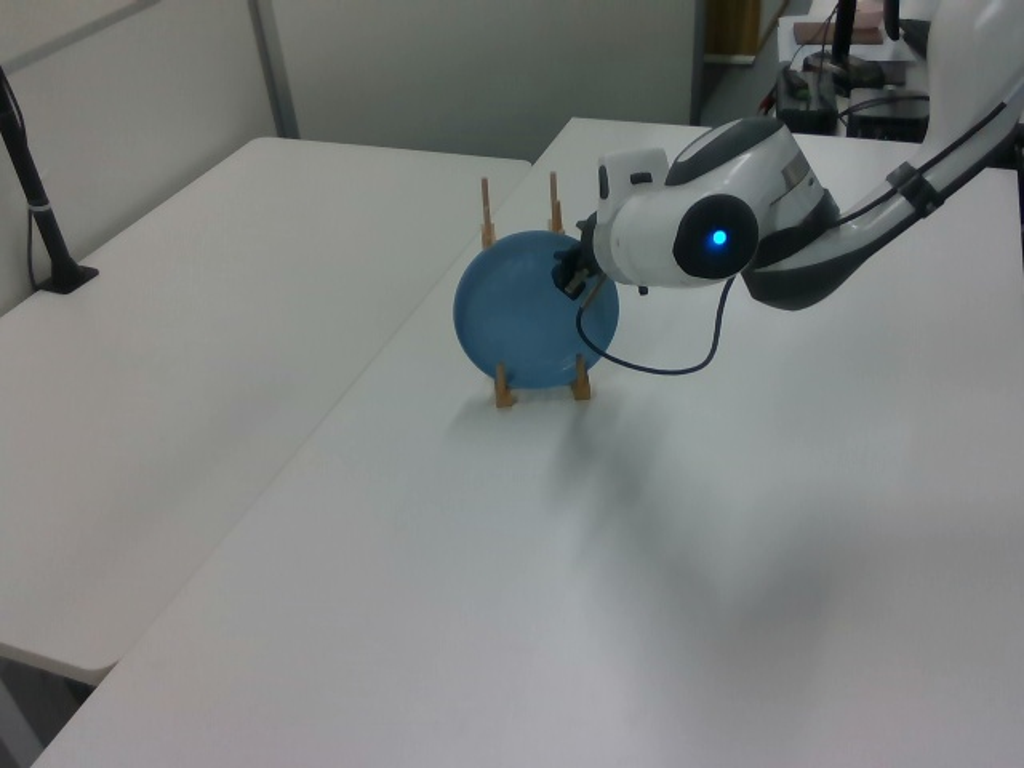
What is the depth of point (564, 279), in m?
1.03
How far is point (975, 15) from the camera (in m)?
0.77
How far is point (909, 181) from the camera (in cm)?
83.7
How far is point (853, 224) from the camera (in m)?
0.86
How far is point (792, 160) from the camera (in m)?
0.83
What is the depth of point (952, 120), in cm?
80.8
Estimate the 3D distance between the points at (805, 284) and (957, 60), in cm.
21.2
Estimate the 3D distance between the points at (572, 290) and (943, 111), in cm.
38.9
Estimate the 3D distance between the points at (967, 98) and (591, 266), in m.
0.37
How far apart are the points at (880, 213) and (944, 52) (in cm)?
13.7
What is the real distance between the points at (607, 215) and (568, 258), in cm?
15.8
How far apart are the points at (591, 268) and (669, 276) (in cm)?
18.7
